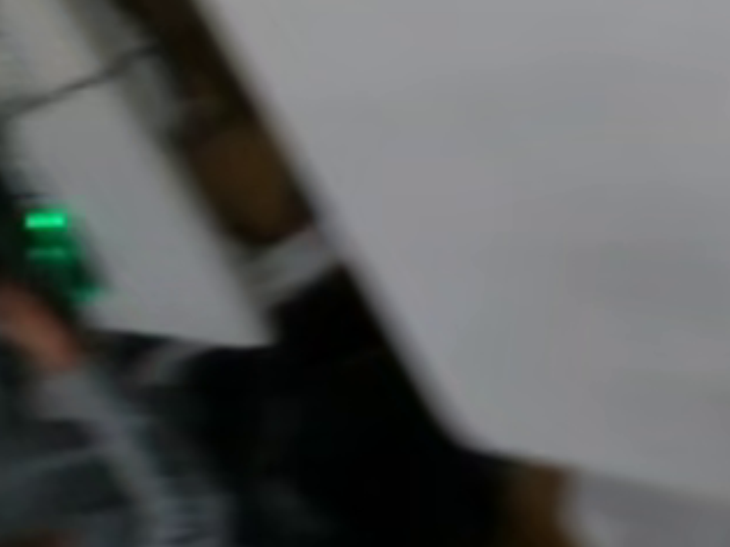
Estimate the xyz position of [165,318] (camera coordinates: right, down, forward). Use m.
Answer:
(-0.215, 0.049, 1.539)

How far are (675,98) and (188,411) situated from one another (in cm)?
138.5

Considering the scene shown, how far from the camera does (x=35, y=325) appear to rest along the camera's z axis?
1.835 m

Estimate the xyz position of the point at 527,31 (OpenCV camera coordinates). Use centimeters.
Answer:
(6.9, -10.2, 60.0)

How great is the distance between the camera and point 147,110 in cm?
126.2

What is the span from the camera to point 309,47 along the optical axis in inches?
29.87

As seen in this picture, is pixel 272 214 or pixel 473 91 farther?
pixel 272 214

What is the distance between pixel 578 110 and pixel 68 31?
760 mm

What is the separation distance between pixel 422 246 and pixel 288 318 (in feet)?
1.795

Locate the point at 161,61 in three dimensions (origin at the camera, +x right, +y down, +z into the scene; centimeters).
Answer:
(-17.7, -18.5, 126.2)

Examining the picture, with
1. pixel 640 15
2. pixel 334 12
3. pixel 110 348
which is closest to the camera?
pixel 640 15

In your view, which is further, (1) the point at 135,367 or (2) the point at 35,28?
(1) the point at 135,367

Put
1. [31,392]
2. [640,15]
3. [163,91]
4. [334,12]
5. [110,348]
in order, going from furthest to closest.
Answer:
[31,392] → [110,348] → [163,91] → [334,12] → [640,15]

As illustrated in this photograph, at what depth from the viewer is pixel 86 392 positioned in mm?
1840

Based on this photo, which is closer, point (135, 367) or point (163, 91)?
point (163, 91)

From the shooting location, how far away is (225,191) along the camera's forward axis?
1289 millimetres

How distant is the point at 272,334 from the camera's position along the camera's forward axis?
4.313ft

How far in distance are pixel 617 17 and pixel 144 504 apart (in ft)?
4.860

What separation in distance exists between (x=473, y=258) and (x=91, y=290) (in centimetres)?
104.2

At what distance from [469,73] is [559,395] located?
7.87 inches

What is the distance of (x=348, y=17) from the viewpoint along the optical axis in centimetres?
70.9

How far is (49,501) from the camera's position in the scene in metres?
2.076

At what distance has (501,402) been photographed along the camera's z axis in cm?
82.2
